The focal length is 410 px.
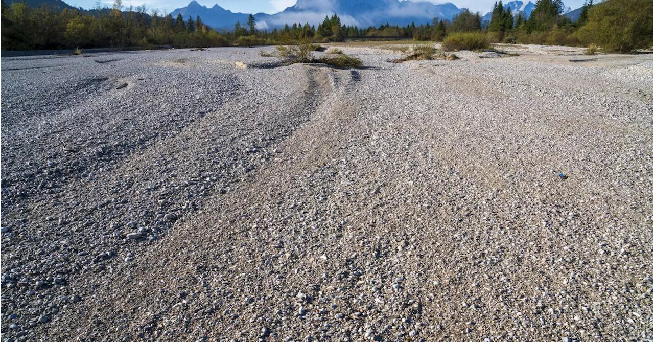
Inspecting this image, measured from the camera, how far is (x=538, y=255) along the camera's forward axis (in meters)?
3.81

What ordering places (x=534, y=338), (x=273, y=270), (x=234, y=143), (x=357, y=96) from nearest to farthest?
(x=534, y=338), (x=273, y=270), (x=234, y=143), (x=357, y=96)

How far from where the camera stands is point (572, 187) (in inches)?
210

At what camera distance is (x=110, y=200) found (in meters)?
4.91

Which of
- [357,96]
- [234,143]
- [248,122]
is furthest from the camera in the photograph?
[357,96]

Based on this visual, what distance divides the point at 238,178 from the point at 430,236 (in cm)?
285

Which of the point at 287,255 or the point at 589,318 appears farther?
the point at 287,255

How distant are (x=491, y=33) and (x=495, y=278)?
5321 centimetres

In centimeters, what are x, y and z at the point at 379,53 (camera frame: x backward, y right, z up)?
(-3066, 400, 884)

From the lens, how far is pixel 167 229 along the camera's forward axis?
4.27 m

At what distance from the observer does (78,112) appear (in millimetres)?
9305

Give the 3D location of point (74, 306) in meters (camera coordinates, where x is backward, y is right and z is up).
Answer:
(-3.12, -1.94, -1.04)

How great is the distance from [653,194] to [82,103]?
1196 centimetres

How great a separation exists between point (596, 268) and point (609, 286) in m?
0.27

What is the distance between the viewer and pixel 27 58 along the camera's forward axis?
994 inches

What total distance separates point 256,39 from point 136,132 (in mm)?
47687

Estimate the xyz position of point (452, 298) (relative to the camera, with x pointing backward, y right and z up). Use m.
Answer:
(-3.26, 1.01, -1.02)

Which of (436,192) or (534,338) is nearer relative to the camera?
(534,338)

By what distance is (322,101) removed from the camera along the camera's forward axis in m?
11.1

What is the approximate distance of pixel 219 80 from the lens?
46.9 ft

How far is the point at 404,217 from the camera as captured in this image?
458 cm

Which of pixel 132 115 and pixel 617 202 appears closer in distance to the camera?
pixel 617 202

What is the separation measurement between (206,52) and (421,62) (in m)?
17.6
